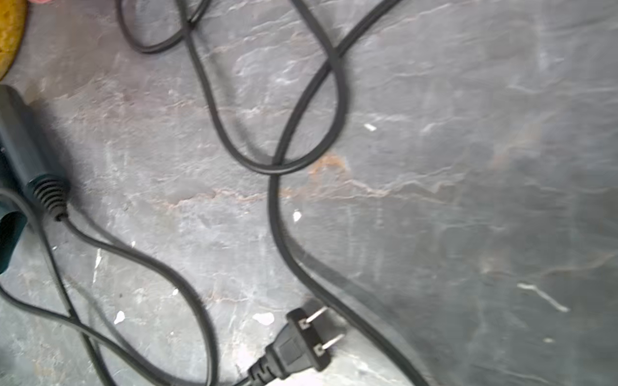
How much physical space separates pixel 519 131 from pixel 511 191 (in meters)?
0.022

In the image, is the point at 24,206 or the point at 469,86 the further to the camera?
the point at 24,206

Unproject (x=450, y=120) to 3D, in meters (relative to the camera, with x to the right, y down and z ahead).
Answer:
(0.057, -0.027, 0.156)

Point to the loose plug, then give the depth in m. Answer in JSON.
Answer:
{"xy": [300, 347], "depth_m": 0.149}

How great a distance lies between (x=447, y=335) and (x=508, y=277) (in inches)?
1.21

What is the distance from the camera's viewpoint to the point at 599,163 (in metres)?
0.137

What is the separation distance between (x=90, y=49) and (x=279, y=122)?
195 mm

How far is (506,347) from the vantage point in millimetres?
135

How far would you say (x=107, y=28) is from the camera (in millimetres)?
250

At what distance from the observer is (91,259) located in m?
0.223

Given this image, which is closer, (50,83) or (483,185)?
(483,185)

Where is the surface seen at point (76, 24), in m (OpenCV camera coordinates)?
(-0.203, -0.137, 0.266)

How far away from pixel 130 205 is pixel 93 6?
0.549 ft

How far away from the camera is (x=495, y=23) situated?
156 millimetres

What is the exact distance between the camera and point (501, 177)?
0.479 ft

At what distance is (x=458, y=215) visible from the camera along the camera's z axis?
148 mm

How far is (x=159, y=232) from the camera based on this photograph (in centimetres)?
20.3

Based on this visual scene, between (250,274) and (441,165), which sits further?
(250,274)

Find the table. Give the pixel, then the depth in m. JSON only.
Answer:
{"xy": [551, 191], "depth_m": 0.140}
